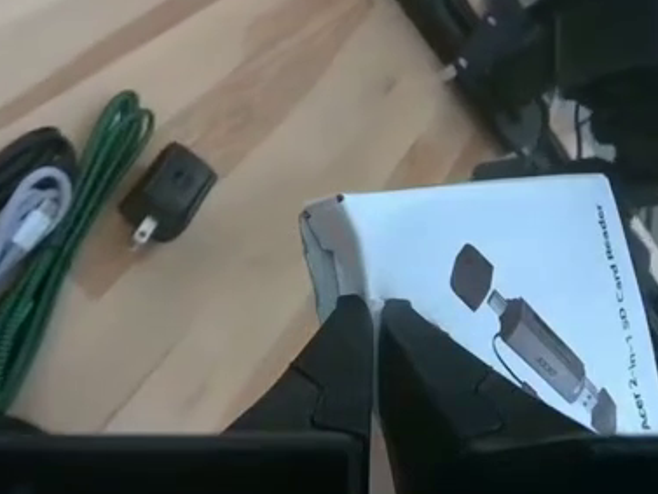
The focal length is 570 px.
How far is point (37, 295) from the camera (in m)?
0.248
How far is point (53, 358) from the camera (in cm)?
25.3
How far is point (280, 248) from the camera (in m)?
0.355
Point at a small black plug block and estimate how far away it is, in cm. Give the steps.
Pixel: (173, 189)
Endpoints: (133, 240), (198, 157)
Size in pixels = √((198 - 133)² + (240 - 157)²) = 105 px
Real size ≈ 5.4 cm
Distance = focal length × real size / size in pixels = 570 × 5.4 / 105 = 29.3 cm
